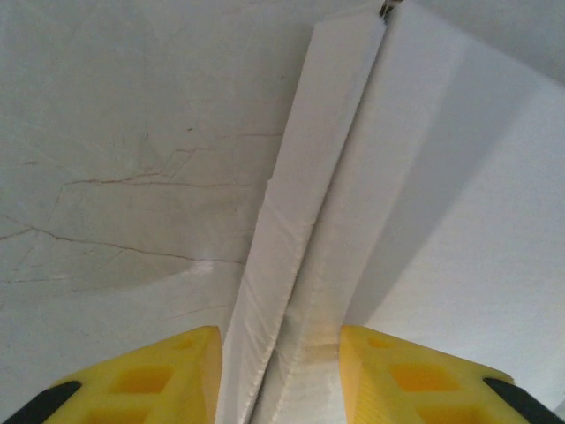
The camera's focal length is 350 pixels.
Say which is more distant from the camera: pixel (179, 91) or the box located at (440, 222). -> The box located at (440, 222)
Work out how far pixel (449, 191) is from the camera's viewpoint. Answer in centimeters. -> Approximately 13.5 centimeters
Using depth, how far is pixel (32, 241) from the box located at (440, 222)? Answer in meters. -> Approximately 0.140 meters
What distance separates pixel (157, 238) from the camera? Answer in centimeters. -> Approximately 10.2 centimeters
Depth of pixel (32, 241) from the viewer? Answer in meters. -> Approximately 0.090 meters
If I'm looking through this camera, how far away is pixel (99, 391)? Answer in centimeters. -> Approximately 6.0 centimeters
